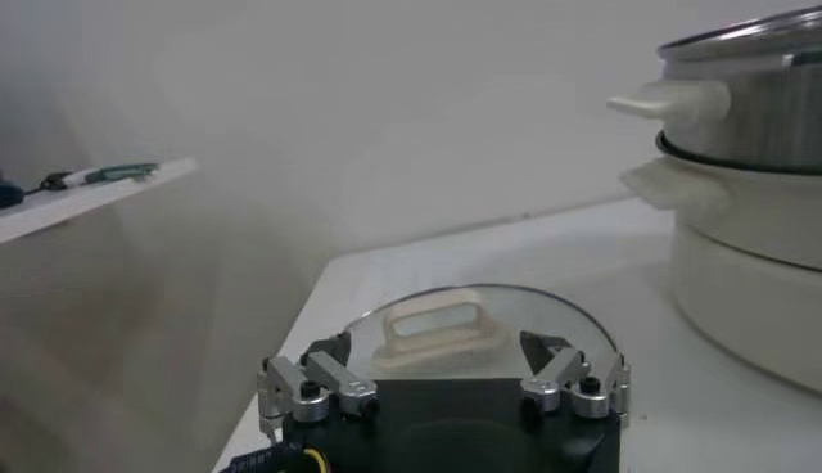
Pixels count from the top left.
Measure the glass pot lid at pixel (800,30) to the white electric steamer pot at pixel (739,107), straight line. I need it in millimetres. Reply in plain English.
Around 44 millimetres.
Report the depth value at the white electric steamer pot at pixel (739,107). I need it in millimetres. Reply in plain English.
I'd say 238 millimetres.
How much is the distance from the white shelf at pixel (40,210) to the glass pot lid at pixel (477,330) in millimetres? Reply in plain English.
About 370 millimetres, straight-line.
